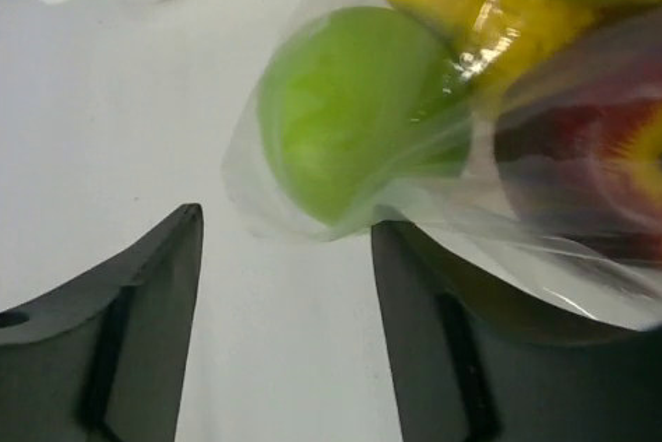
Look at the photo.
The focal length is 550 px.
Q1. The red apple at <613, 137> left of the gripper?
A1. no

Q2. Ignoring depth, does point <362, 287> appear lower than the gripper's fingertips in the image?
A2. yes

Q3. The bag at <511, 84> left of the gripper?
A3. no

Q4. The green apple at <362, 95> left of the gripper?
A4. no

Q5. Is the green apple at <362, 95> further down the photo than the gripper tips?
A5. no

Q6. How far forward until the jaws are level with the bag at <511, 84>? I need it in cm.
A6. 3.3 centimetres

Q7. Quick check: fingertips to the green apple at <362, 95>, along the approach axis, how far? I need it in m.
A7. 0.042 metres

